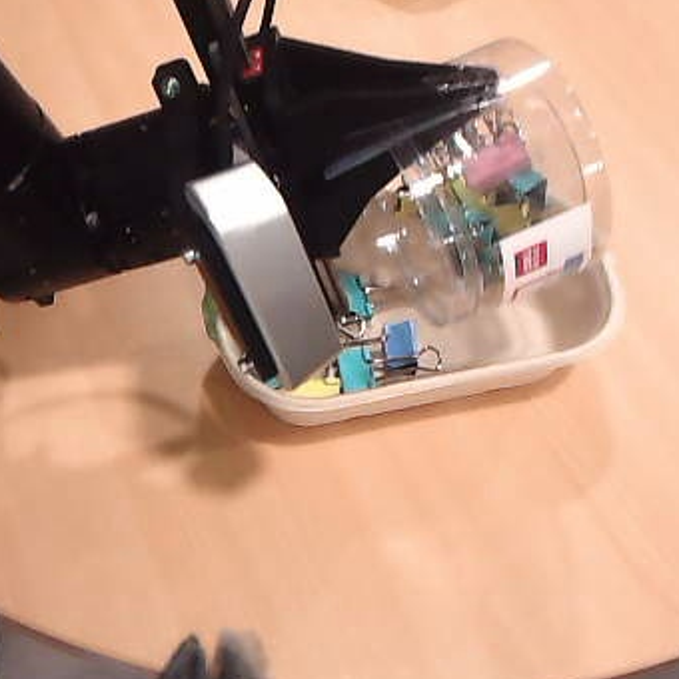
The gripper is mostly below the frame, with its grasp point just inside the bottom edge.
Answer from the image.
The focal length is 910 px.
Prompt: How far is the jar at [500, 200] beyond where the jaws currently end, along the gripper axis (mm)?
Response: Projected onto the approach axis, the distance from the fingertips to the jar at [500, 200] comes to 244 millimeters.

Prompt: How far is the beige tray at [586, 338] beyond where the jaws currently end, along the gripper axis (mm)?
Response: Projected onto the approach axis, the distance from the fingertips to the beige tray at [586, 338] comes to 290 millimeters.

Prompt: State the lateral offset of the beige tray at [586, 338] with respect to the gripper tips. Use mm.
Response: The left/right displacement of the beige tray at [586, 338] relative to the tool tip is 141 millimeters to the right.

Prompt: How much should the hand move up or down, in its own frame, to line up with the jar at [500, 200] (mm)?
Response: In the gripper's frame, the vertical correction needed to align with the jar at [500, 200] is 60 millimeters down.

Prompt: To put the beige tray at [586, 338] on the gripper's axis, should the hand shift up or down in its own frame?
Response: To aim directly at the beige tray at [586, 338], the end effector must shift, in its own frame, down.

